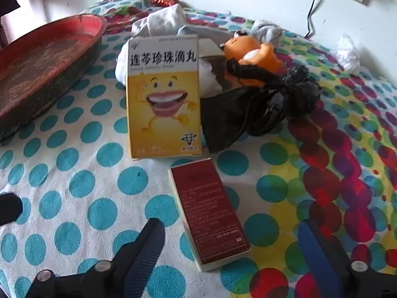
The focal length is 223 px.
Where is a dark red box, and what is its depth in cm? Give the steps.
Position in the image: (209, 212)
Edge pixels: (183, 221), (232, 205)
Span in pixels = sqrt((232 - 183)**2 + (221 - 205)**2) = 52 px
Physical span ~ 2.8 cm
Depth = focal length * physical span / span in pixels = 223 * 2.8 / 52 = 12.0 cm
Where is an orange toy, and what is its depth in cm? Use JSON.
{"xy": [252, 52], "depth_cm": 20.9}
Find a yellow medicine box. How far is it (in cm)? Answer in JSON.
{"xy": [163, 96], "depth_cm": 14.0}
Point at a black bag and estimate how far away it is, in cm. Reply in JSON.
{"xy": [263, 105], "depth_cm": 16.6}
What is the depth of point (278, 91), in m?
0.18
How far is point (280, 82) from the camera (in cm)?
18.5
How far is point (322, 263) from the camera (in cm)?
7.9
